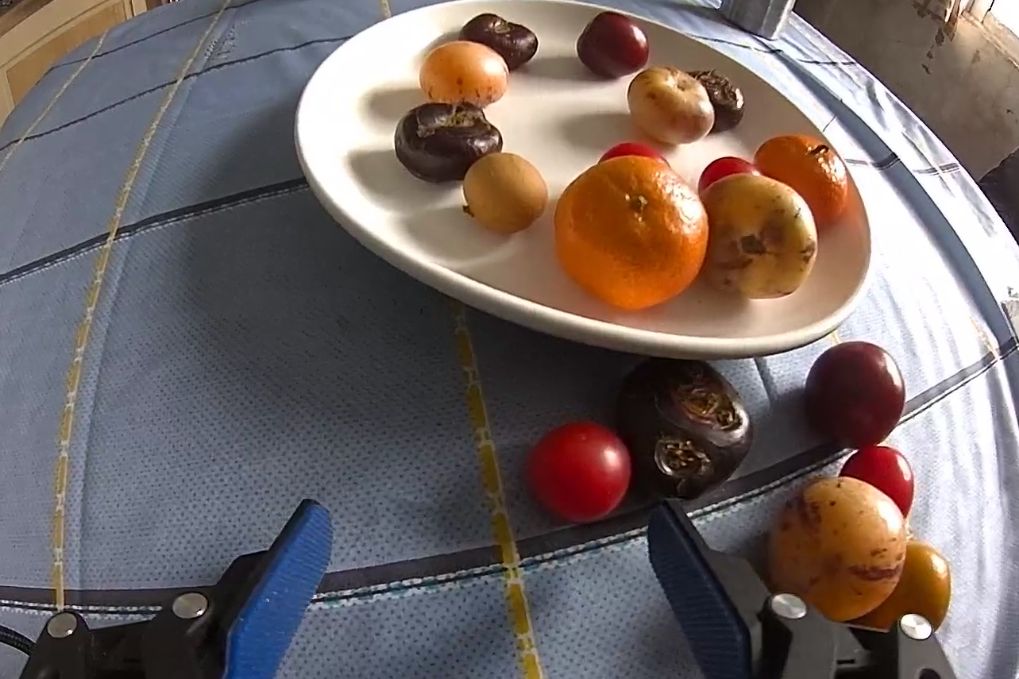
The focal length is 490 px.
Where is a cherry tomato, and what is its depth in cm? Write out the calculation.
Pixel: (577, 468)
Edge pixels: (534, 448), (624, 493)
Size in the image = √((624 − 534)² + (493 − 448)²) = 101 px
Physical size ≈ 2.7 cm
Distance = focal length × physical size ÷ size in the image = 490 × 2.7 ÷ 101 = 13.1 cm
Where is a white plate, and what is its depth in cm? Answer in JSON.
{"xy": [559, 117], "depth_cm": 20.8}
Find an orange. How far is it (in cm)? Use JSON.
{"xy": [630, 225], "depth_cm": 12.4}
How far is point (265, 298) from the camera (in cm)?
16.3
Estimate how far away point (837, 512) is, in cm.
10.4
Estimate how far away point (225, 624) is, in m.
0.067
